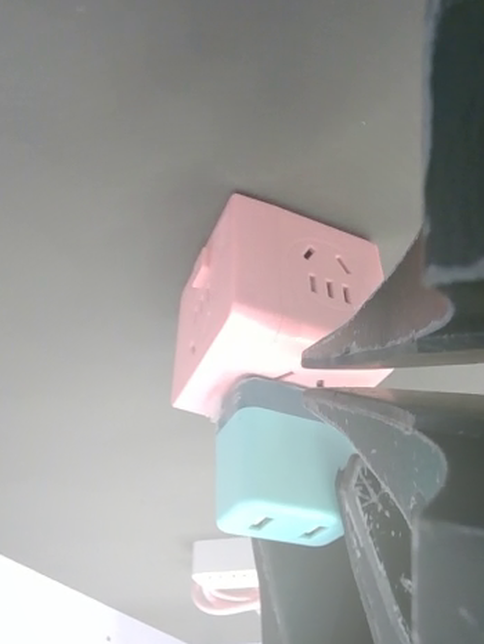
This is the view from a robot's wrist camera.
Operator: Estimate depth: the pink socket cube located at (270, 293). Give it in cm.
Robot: The pink socket cube located at (270, 293) sits about 16.1 centimeters away.
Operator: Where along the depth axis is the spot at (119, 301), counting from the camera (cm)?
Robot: The depth is 23.9 centimeters.
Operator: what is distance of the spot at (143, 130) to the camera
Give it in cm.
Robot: 17.8 centimeters from the camera.
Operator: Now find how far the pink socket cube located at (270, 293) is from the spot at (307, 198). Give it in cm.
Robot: Straight line: 5.3 centimeters.
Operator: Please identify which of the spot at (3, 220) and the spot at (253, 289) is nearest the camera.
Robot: The closer one is the spot at (253, 289).
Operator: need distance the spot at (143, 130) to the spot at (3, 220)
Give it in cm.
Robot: Best guess: 6.8 centimeters.
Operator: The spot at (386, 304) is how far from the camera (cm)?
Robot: That's 9.0 centimeters.
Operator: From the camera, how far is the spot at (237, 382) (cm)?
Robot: Roughly 17.5 centimeters.
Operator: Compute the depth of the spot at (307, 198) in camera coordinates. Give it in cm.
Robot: Depth: 19.7 centimeters.
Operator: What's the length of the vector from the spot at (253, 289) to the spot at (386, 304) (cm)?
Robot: 7.4 centimeters
